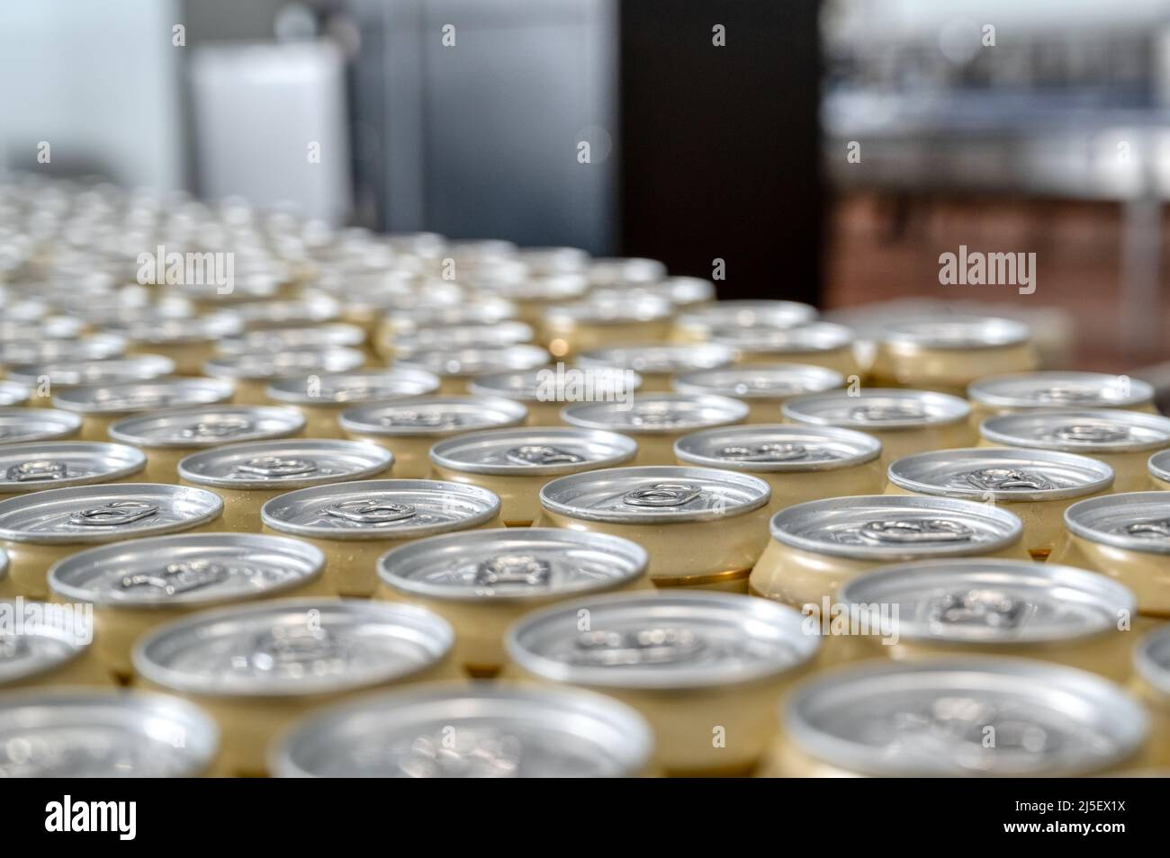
distance from camera to the silver can top at (292, 647)?
A. 37.0cm
B. 53.1cm
Answer: A
Looking at this photo, what's the depth of point (469, 647)?
A. 38.5cm
B. 56.8cm
C. 83.7cm
Answer: A
Work out how far the pull tab at (638, 647) is from the beer can at (469, 734).
A. 13.8cm
B. 2.2cm
C. 7.5cm
D. 4.1cm
Answer: D
What's the z-distance of the pull tab at (638, 647) from the camera?
A. 23.7cm
B. 15.2cm
C. 37.0cm
Answer: C
Is the distance from the camera to the beer can at (469, 734) greater than the distance to point (602, 487)?
A. No
B. Yes
Answer: A
